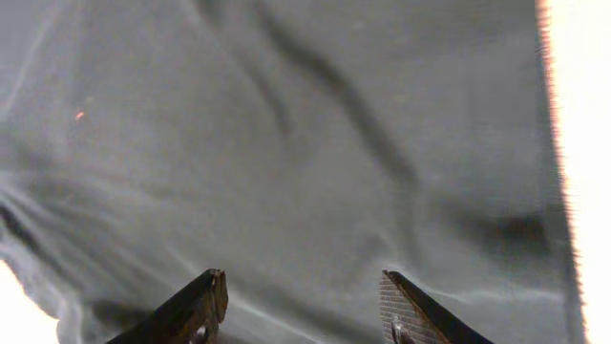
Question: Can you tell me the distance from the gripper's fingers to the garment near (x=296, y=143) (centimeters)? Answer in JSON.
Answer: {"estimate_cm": 8.8}

